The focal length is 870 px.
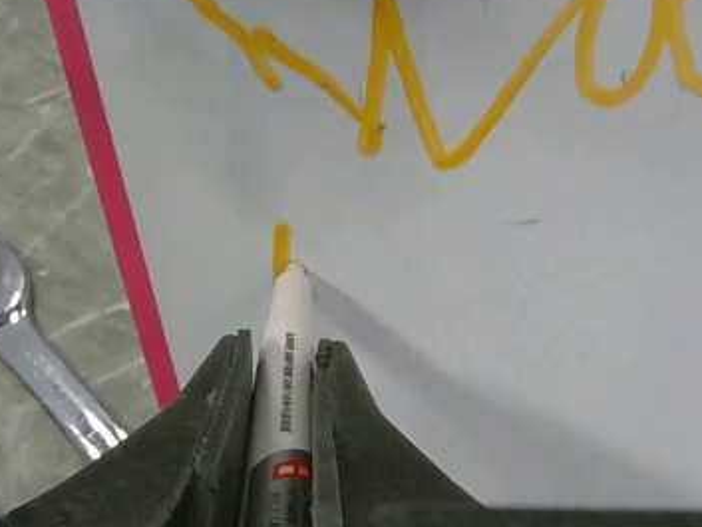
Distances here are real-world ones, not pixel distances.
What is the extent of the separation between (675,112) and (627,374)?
0.060 meters

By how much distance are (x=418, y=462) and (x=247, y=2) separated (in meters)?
0.118

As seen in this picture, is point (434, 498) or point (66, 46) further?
point (66, 46)

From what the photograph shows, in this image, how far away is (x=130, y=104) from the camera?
18.7 cm

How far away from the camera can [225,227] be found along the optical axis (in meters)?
0.198

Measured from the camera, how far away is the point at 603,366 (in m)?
0.201

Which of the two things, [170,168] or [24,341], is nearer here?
[170,168]

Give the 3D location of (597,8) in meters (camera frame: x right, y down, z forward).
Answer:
(0.050, -0.052, 0.177)

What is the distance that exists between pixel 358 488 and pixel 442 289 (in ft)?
0.379

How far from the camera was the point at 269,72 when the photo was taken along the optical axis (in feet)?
0.604

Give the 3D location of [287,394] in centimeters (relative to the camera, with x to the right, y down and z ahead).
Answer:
(-1.0, 1.9, 12.7)

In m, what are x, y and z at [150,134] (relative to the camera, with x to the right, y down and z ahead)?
(-0.045, -0.029, 0.190)

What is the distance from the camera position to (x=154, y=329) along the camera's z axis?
0.210 metres

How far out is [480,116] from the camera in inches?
7.35

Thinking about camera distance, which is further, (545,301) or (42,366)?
(42,366)

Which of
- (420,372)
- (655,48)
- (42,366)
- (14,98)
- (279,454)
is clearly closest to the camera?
(279,454)

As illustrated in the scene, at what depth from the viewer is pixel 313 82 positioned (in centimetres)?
18.5

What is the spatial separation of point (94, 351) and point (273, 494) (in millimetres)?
284

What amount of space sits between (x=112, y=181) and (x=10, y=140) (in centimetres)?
26.2

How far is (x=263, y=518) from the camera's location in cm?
10.3

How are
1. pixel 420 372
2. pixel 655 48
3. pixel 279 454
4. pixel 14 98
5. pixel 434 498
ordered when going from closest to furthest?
pixel 434 498 < pixel 279 454 < pixel 655 48 < pixel 420 372 < pixel 14 98

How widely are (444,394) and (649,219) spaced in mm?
61

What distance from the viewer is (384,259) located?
19.6 centimetres
